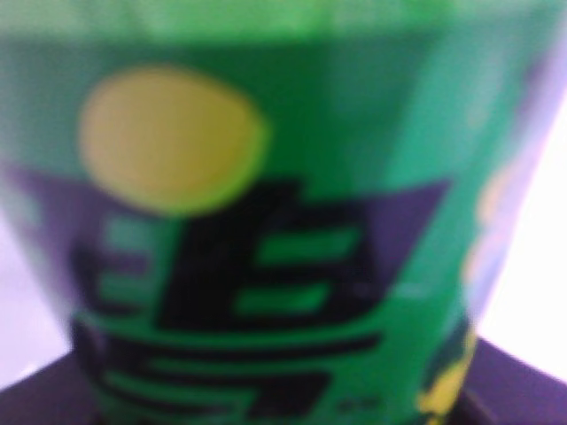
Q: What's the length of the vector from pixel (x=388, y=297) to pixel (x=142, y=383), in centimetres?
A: Looks like 3.7cm.
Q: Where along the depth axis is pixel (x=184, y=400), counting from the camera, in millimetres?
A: It's about 61mm away.
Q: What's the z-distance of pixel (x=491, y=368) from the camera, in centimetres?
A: 6.8cm from the camera.
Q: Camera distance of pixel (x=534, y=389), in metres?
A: Approximately 0.062m.
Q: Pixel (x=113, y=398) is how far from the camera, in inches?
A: Depth: 2.4in.
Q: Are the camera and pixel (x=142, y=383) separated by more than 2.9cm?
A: yep
